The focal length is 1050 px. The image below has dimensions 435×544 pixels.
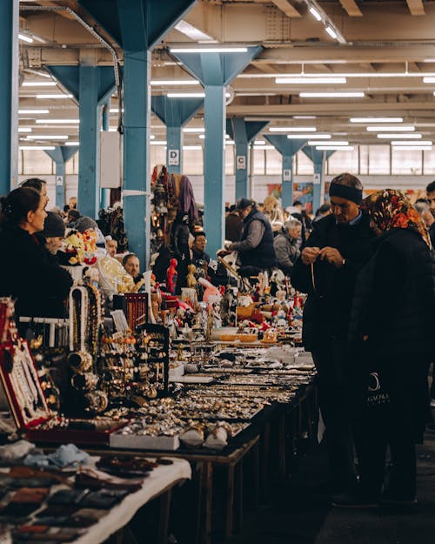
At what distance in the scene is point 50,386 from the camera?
13.9ft

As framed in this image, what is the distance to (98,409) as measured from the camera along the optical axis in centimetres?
435

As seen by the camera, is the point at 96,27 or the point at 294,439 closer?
the point at 294,439

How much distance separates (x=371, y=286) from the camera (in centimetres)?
459

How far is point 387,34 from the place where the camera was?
12.4 metres

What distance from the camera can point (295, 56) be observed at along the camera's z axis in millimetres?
13844

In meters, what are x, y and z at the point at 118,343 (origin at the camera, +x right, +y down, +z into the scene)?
(-0.45, 0.33, 4.80)

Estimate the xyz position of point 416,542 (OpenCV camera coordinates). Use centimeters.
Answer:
(81, 110, 428)

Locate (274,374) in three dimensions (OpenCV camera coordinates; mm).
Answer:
(321, 579, 5934)

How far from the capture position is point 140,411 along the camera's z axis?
4.47m

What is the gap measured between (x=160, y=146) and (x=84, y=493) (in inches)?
1185

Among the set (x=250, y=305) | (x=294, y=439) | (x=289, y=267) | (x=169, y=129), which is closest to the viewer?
(x=294, y=439)

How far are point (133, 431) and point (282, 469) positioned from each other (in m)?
1.43

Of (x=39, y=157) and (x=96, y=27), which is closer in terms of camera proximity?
(x=96, y=27)

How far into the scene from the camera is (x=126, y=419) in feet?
13.9

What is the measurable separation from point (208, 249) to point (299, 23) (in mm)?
3389

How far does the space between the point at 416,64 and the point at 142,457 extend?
45.2 feet

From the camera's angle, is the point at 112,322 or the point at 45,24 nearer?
the point at 112,322

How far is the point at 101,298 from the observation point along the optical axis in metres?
4.82

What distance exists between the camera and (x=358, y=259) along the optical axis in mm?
4930

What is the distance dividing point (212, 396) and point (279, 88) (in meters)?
13.6

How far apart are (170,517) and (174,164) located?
14.3 meters

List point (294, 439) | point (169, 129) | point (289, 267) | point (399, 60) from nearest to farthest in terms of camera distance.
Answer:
point (294, 439), point (289, 267), point (399, 60), point (169, 129)
